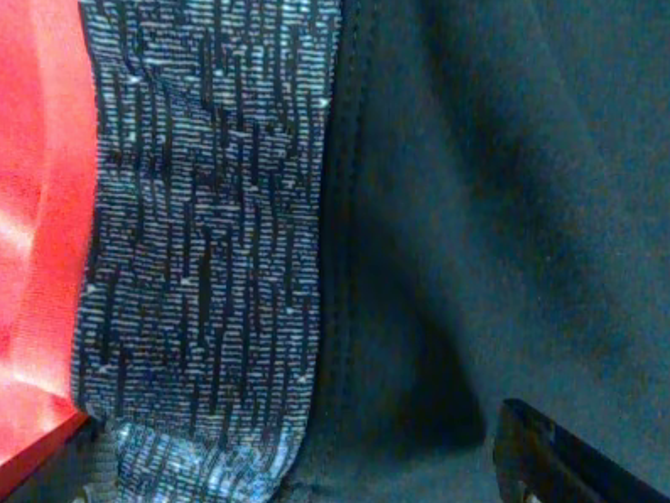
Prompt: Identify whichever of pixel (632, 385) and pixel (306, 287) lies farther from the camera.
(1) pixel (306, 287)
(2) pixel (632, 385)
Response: (2) pixel (632, 385)

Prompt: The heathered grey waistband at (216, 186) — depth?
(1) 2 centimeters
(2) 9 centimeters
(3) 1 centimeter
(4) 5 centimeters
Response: (2) 9 centimeters

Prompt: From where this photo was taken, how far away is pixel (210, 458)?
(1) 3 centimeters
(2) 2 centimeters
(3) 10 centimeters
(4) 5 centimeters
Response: (3) 10 centimeters

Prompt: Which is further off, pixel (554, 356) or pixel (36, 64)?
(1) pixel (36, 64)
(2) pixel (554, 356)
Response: (2) pixel (554, 356)

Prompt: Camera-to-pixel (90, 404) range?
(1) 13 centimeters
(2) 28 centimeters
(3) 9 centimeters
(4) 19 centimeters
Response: (3) 9 centimeters

